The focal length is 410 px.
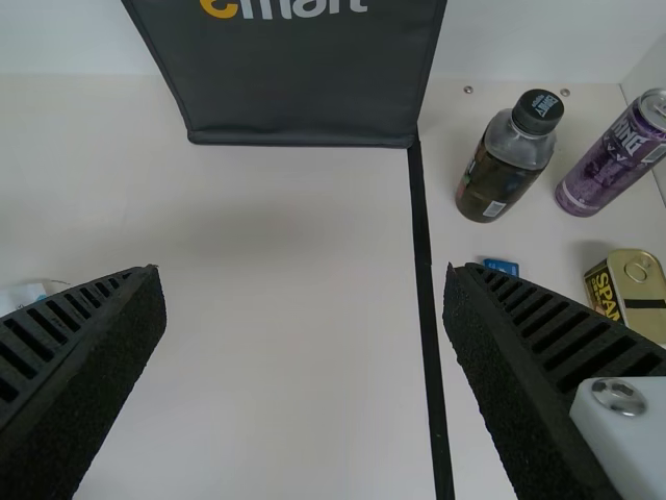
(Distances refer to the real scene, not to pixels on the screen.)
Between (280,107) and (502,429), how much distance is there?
468 millimetres

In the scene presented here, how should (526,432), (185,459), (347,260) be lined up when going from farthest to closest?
(347,260)
(185,459)
(526,432)

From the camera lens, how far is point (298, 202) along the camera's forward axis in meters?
0.506

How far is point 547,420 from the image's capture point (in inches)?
2.49

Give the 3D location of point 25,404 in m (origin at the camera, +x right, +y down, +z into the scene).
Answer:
(-0.049, 0.025, 0.064)

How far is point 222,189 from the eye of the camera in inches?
20.20

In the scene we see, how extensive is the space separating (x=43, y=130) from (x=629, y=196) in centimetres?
77.9

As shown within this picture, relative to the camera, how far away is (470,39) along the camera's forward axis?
544mm

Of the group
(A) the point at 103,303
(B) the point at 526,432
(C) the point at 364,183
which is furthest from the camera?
(C) the point at 364,183

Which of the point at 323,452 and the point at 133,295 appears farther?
the point at 323,452

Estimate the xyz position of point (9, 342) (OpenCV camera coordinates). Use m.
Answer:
(-0.061, 0.017, 0.076)

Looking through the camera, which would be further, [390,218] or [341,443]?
[390,218]

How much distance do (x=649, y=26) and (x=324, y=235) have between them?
19.87 inches

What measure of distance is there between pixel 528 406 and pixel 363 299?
0.387m

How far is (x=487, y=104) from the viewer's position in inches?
22.89

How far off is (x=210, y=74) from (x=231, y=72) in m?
0.023

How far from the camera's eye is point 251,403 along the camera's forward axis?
0.407 meters

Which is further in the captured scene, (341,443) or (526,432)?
(341,443)

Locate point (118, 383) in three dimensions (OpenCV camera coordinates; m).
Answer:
(-0.046, 0.029, 0.086)

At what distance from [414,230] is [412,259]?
3.9cm

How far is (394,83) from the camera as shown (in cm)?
45.5

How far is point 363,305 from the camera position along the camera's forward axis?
45.2 cm

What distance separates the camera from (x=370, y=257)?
0.476m
